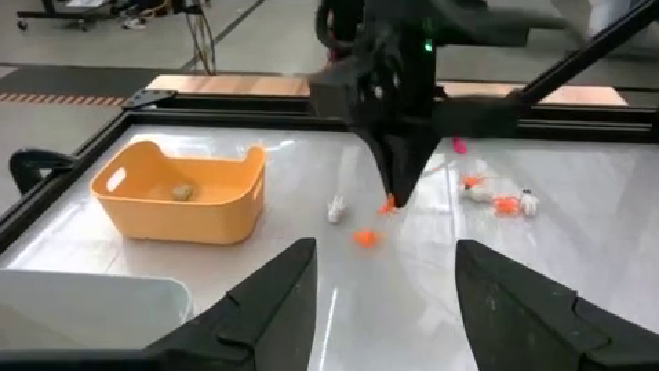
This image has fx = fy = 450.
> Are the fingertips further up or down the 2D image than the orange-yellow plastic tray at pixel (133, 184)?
The fingertips are further down in the 2D image.
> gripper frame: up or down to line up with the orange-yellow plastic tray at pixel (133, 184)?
In the gripper's frame, pointing straight at the orange-yellow plastic tray at pixel (133, 184) requires the gripper to move down.
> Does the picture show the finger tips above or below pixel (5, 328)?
The finger tips appear above pixel (5, 328) in the picture.
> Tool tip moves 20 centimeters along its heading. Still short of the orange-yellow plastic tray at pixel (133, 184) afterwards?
yes
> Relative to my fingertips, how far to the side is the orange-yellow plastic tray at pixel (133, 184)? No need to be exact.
For the orange-yellow plastic tray at pixel (133, 184): 0.23 meters left.
